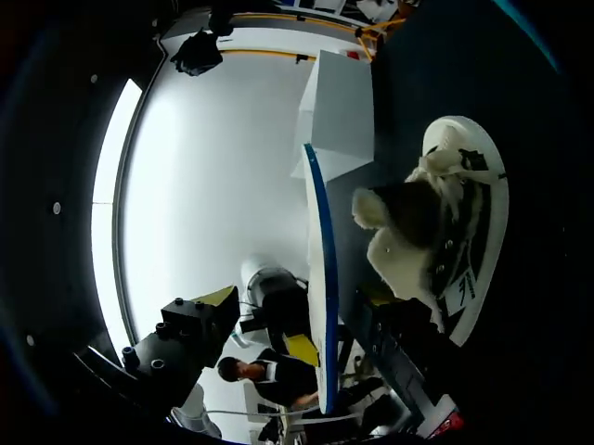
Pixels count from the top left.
Between the point at <165, 113> and the point at <438, 139>, what's closest to the camera?
The point at <438, 139>.

From the camera, how far is the point at <174, 152>?
4.6 feet.

The point at <282, 199> — depth?
5.2 feet.

Does the point at <244, 96> appear closer to the camera than the point at <396, 236> in this picture? Yes or no?
No.

